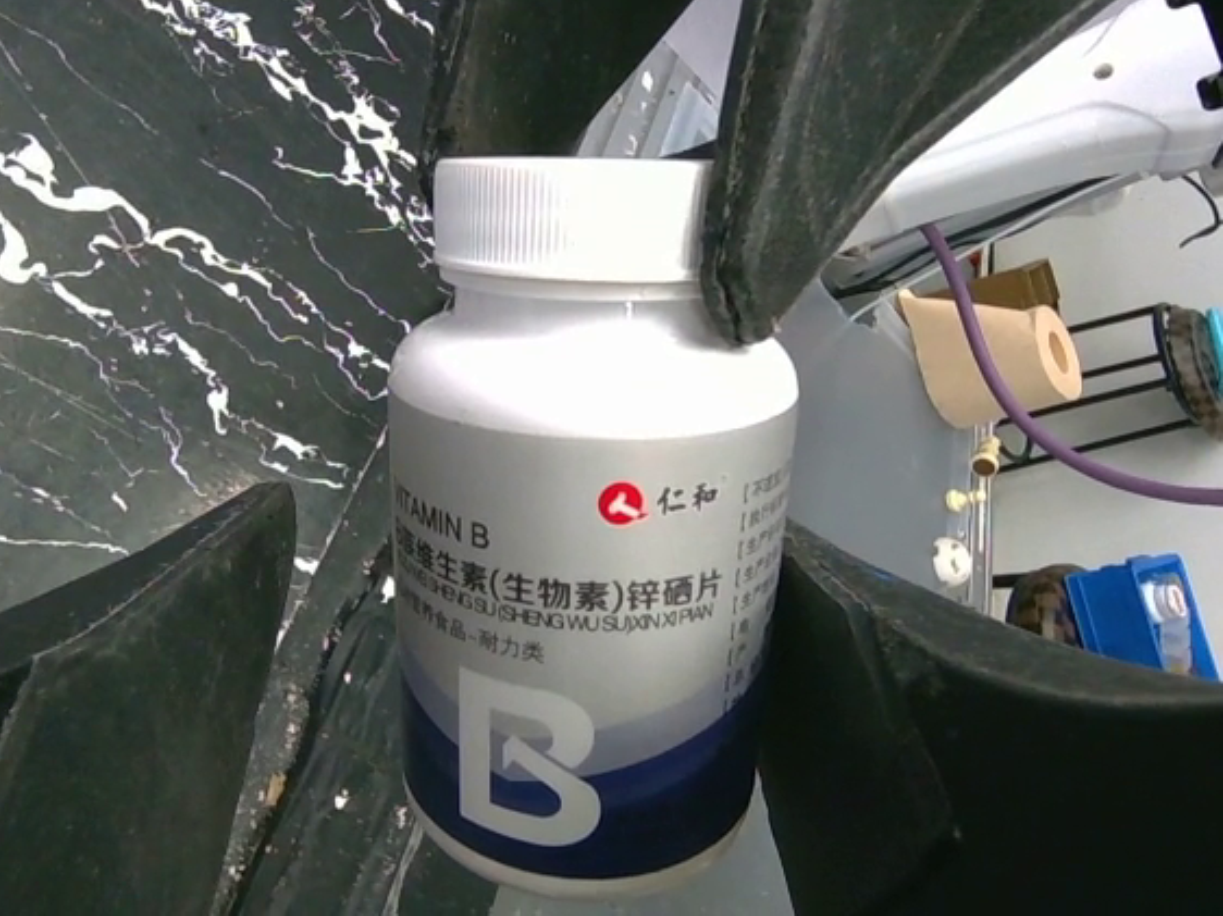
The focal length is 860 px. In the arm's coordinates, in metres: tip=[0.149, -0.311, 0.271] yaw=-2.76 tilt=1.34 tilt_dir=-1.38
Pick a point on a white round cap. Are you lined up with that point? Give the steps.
White round cap: pixel (514, 218)
Where the gripper would land, going straight down: (499, 504)
Offset right in the picture ≈ -0.042 m
Offset up in the picture ≈ 0.011 m
Picture right, in the arm's axes = (cos(yaw), sin(yaw)) = (cos(-2.76), sin(-2.76)) = (-0.928, -0.372)
Picture up, in the arm's axes = (-sin(yaw), cos(yaw)) = (0.372, -0.928)
Move = offset right · picture right + offset up · picture up = -0.042 · (-0.928, -0.372) + 0.011 · (0.372, -0.928) = (0.043, 0.005) m
Goal = tip + move = (0.149, -0.311) + (0.043, 0.005) = (0.192, -0.306) m
Distance to move = √(0.043² + 0.005²) = 0.043 m
Lined up (within 0.02 m)? 0.043 ≥ 0.02, so no
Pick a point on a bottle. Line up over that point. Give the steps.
Bottle: pixel (593, 453)
Where the gripper would land, going straight down: (499, 504)
Offset right in the picture ≈ -0.031 m, ignoring height (the point only appears right of the landing spot because of the viewpoint)
Offset up in the picture ≈ -0.012 m, ignoring height (the point only appears above the landing spot because of the viewpoint)
Picture right, in the arm's axes = (cos(yaw), sin(yaw)) = (cos(-2.76), sin(-2.76)) = (-0.928, -0.372)
Picture up, in the arm's axes = (-sin(yaw), cos(yaw)) = (0.372, -0.928)
Move = offset right · picture right + offset up · picture up = -0.031 · (-0.928, -0.372) + (-0.012) · (0.372, -0.928) = (0.024, 0.023) m
Goal = tip + move = (0.149, -0.311) + (0.024, 0.023) = (0.173, -0.288) m
Distance to move = √(0.024² + 0.023²) = 0.033 m
Already lined up (within 0.02 m)? 0.033 ≥ 0.02, so no
